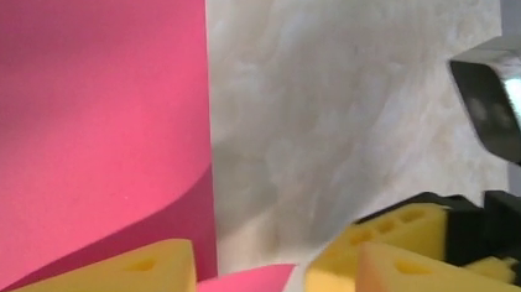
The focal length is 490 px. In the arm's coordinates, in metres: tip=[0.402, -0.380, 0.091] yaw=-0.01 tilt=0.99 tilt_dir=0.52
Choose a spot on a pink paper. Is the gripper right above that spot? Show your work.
Pink paper: at (48, 102)
Spot straight below the gripper: (69, 202)
Gap right in the picture ≈ -0.005 m
Gap up in the picture ≈ 0.029 m
Picture right, in the arm's axes = (cos(yaw), sin(yaw)) = (cos(-0.01), sin(-0.01)) = (1.000, -0.010)
Picture up, in the arm's axes = (-sin(yaw), cos(yaw)) = (0.010, 1.000)
Move = gap right · picture right + gap up · picture up = -0.005 · (1.000, -0.010) + 0.029 · (0.010, 1.000) = (-0.005, 0.029) m
Target = tip + move = (0.402, -0.380) + (-0.005, 0.029) = (0.397, -0.351) m
Length of the move = √((-0.005)² + 0.029²) = 0.029 m
Lined up (within 0.02 m)? 0.029 ≥ 0.02, so no
